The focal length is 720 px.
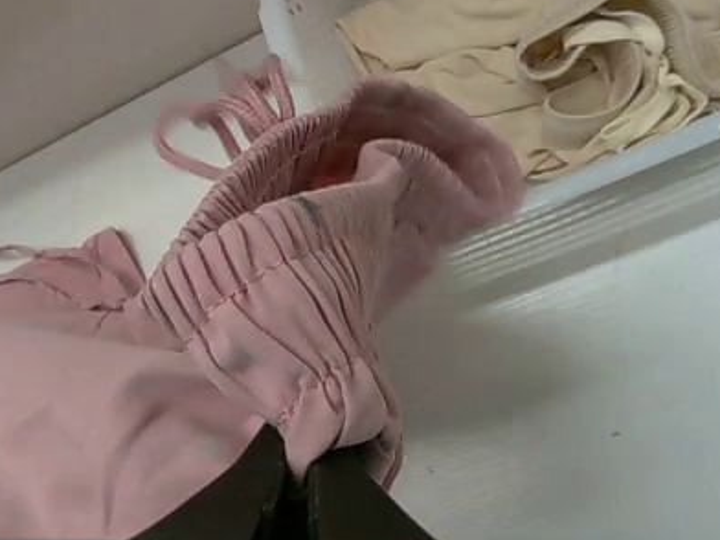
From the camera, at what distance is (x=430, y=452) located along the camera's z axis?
50.5 centimetres

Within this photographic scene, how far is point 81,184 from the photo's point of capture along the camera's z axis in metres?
0.65

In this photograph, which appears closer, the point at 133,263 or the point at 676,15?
the point at 676,15

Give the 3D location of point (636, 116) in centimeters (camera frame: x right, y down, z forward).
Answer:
(16.6, -9.1, 44.5)

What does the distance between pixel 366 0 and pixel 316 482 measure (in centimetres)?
52.2

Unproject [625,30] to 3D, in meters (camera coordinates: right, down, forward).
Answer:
(0.155, -0.140, 0.438)

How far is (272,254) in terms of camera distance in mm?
131

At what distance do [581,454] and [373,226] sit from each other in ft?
1.26

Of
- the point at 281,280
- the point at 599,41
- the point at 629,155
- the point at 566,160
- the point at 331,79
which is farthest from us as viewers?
the point at 331,79

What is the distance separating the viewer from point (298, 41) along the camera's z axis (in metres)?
0.49

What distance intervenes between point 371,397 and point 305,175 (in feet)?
0.20

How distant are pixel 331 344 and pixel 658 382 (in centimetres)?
40.3

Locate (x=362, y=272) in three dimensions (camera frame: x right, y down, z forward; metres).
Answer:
(0.000, 0.001, 0.137)

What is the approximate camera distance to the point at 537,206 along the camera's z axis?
1.371ft

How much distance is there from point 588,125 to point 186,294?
379 mm

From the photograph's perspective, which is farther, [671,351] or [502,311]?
[502,311]

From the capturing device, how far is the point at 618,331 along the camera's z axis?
1.595 ft

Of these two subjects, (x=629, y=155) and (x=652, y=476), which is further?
(x=652, y=476)

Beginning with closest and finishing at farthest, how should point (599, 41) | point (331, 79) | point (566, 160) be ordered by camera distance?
1. point (599, 41)
2. point (566, 160)
3. point (331, 79)

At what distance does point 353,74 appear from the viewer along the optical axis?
21.66 inches

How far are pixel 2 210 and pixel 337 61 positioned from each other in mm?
358

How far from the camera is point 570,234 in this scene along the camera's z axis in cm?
50.9

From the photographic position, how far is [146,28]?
571 millimetres
